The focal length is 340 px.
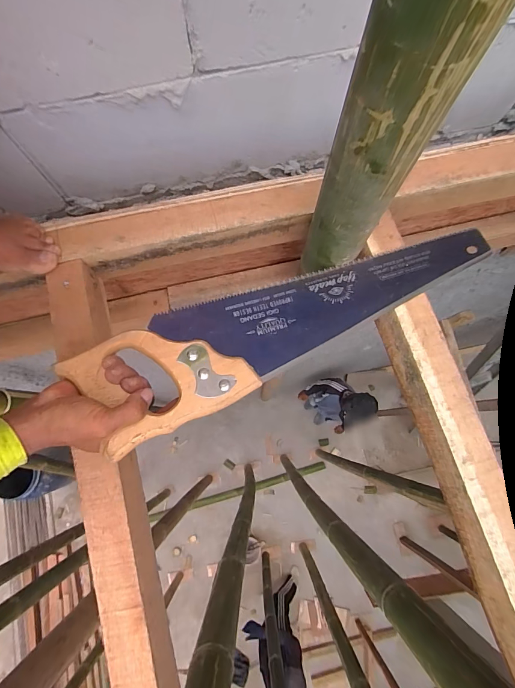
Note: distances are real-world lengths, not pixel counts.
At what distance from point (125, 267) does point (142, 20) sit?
282mm

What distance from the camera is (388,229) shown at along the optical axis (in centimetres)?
45.6

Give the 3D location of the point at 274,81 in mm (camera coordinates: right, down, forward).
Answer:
(25, -381, 495)

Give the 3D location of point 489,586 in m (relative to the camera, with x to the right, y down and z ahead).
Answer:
(0.258, 0.270, 0.379)

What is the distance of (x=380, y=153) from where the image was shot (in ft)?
0.846

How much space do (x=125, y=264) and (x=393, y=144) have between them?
36.8 centimetres

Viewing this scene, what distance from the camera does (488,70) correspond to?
575 millimetres

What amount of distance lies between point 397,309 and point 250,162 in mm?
410

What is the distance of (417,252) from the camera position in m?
0.448

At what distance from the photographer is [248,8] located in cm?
40.2

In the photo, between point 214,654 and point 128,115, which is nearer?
point 128,115

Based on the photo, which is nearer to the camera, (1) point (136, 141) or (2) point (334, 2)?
(2) point (334, 2)

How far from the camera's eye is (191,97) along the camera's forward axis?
0.487 metres

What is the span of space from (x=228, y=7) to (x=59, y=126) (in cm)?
27.6

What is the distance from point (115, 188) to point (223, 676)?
876 mm

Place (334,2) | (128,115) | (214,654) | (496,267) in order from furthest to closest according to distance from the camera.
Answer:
1. (496,267)
2. (214,654)
3. (128,115)
4. (334,2)

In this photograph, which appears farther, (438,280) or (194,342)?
(438,280)

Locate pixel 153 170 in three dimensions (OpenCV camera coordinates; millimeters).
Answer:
(-182, -304, 598)

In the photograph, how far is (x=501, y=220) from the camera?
0.713m

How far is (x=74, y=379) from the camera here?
0.345 metres

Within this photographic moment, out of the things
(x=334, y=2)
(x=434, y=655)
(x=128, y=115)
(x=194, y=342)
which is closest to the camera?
(x=194, y=342)

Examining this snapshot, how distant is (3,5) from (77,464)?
0.486 m

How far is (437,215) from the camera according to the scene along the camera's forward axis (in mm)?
665
